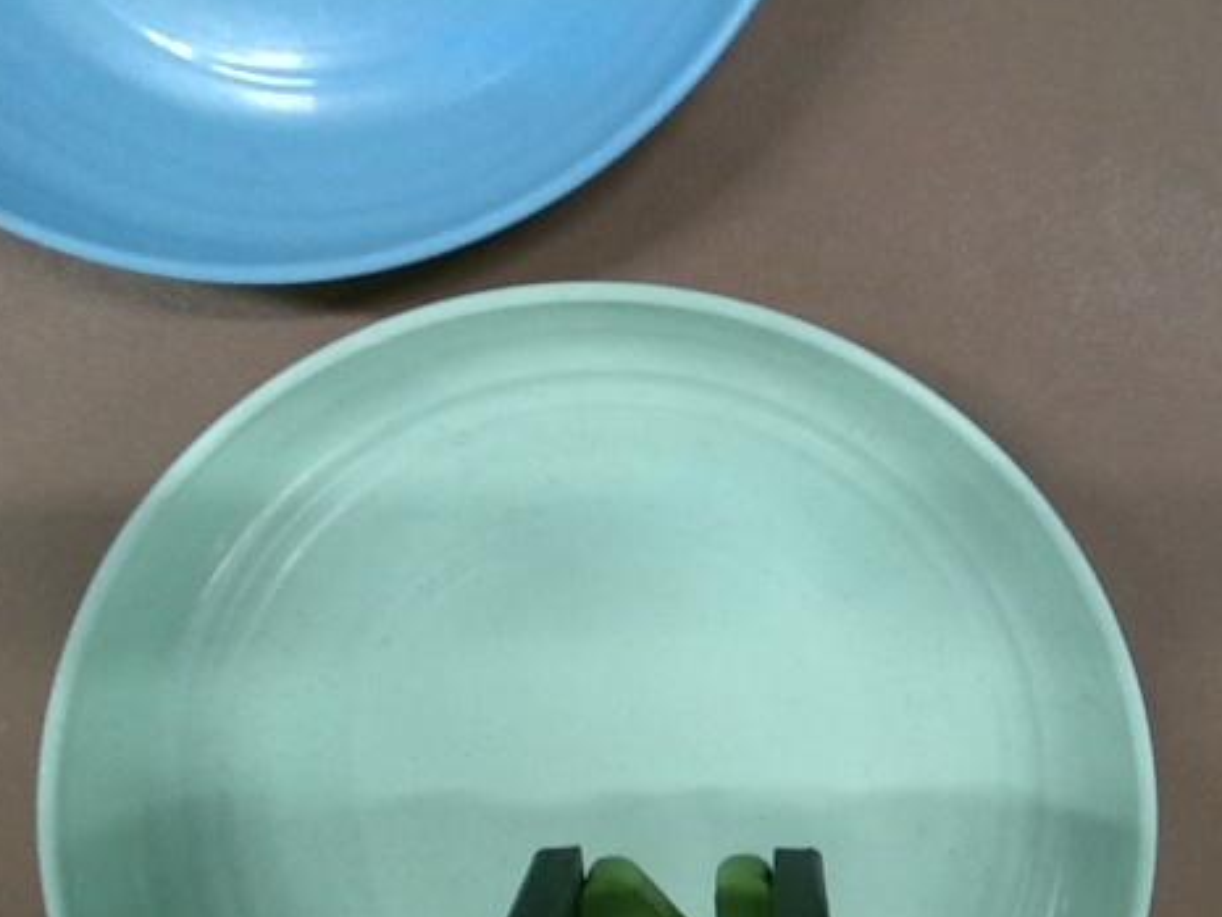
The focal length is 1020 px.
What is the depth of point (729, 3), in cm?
16.8
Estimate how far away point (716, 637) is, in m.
0.200
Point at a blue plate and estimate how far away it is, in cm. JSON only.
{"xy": [269, 90], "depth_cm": 18.6}
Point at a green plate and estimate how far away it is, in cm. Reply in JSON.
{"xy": [637, 571], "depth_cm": 19.8}
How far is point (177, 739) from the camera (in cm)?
19.2
